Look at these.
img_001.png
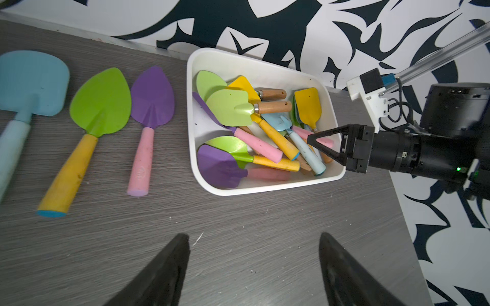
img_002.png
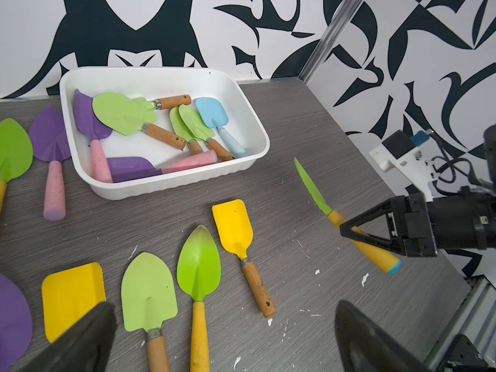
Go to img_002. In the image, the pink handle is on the left.
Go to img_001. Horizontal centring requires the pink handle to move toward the right.
